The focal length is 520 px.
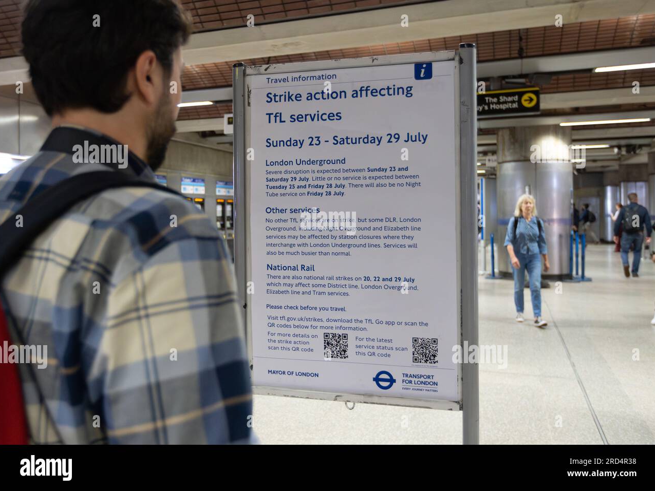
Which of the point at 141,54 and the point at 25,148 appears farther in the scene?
the point at 25,148

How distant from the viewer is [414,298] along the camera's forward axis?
6.63 feet

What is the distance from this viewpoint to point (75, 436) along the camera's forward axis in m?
0.71

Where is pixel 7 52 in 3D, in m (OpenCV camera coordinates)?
(-4.50, -2.72, 7.27)

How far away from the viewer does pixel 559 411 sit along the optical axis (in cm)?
407

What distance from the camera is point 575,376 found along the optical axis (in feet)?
16.2

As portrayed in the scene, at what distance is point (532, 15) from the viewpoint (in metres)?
5.54

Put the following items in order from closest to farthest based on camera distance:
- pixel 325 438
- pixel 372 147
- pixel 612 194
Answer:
pixel 372 147, pixel 325 438, pixel 612 194

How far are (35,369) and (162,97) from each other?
0.47 meters

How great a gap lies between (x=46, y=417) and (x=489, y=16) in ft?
19.6

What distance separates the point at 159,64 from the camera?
0.85m

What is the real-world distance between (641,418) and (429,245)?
3057 mm

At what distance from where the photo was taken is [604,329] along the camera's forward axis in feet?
22.5

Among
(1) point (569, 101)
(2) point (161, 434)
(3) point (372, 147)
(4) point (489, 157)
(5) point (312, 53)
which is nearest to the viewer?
(2) point (161, 434)

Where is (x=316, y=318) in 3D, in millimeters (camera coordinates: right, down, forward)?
(-45, 303, 2150)

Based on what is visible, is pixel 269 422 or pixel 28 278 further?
pixel 269 422

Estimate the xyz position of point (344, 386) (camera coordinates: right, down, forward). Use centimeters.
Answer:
(7, 58, 212)

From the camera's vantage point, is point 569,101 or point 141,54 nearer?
point 141,54

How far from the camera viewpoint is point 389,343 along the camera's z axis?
6.75ft

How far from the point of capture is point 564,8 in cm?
530

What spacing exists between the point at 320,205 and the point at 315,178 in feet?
0.38

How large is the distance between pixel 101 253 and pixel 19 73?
338 inches
